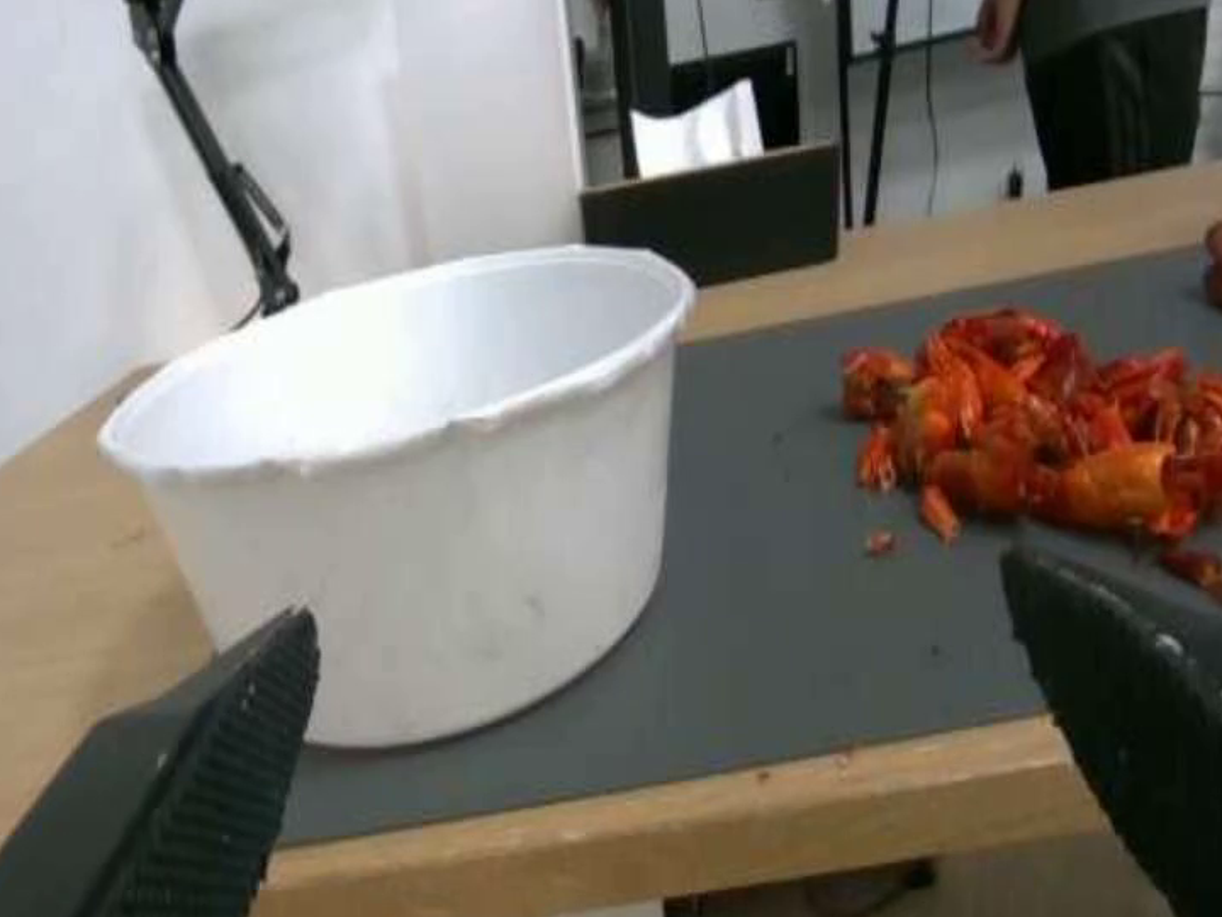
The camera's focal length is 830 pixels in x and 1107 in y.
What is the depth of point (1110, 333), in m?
0.514
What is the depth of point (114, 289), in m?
0.881
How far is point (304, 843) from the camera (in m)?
0.267
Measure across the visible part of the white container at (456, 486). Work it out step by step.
Real size ≈ 17.7 cm
Opposite edges: (196, 599), (672, 394)
Size in pixels = √((672 − 196)² + (599 − 394)²) = 518 px
